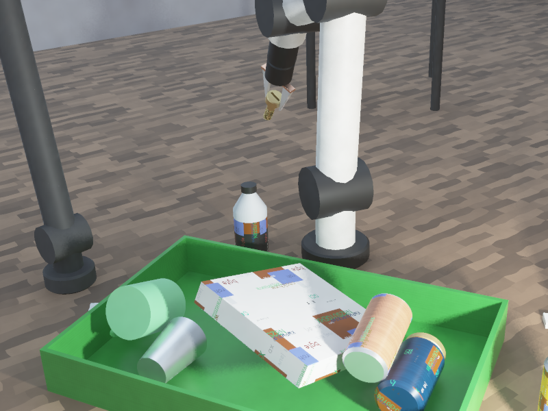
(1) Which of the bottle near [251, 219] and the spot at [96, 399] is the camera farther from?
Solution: The bottle near [251, 219].
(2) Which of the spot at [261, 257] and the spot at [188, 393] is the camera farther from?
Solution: The spot at [261, 257].
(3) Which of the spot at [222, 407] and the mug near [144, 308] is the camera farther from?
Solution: The mug near [144, 308].
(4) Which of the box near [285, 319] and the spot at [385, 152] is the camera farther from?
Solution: The spot at [385, 152].
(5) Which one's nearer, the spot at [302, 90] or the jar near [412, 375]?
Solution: The jar near [412, 375].
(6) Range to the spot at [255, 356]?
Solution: 1.205 metres.
